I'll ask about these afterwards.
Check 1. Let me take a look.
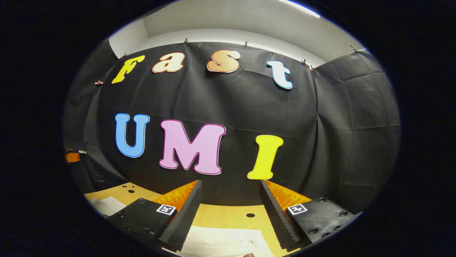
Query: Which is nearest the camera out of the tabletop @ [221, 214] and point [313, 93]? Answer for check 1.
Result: the tabletop @ [221, 214]
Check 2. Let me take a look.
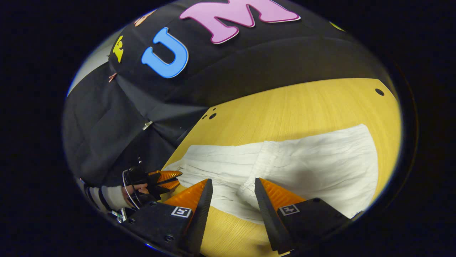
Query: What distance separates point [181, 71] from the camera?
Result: about 0.526 meters
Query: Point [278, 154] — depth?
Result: about 0.221 meters
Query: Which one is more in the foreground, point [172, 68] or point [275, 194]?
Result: point [275, 194]
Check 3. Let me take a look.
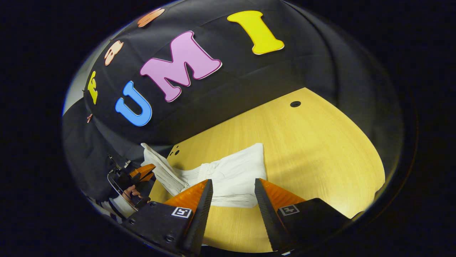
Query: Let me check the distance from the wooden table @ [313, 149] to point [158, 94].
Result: about 0.834 meters
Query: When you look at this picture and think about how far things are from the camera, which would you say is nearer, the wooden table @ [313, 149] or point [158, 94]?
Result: the wooden table @ [313, 149]
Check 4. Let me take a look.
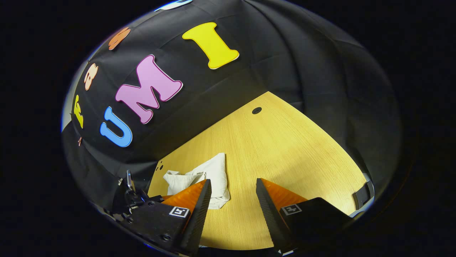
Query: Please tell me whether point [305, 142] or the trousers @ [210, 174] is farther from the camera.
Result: the trousers @ [210, 174]
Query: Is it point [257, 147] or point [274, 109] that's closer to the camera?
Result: point [257, 147]
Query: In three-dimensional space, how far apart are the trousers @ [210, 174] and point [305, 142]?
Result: about 0.346 meters
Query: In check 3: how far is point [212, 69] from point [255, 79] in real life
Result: about 0.238 meters
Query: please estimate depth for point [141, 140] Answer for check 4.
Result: about 0.705 meters
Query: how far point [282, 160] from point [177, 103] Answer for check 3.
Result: about 0.658 meters
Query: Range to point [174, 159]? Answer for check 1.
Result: about 0.583 meters
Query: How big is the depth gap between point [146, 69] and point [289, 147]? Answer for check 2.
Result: about 0.275 meters
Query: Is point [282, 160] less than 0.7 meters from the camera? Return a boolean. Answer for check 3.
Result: true
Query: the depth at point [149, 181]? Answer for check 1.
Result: about 0.570 meters
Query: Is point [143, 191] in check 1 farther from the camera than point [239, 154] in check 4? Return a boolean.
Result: true
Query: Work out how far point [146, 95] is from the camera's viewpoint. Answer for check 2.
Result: about 0.710 meters
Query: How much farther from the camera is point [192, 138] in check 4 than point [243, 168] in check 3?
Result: 0.529 meters
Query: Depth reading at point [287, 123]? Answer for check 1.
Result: about 0.641 meters
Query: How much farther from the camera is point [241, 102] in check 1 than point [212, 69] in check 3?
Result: 0.107 meters
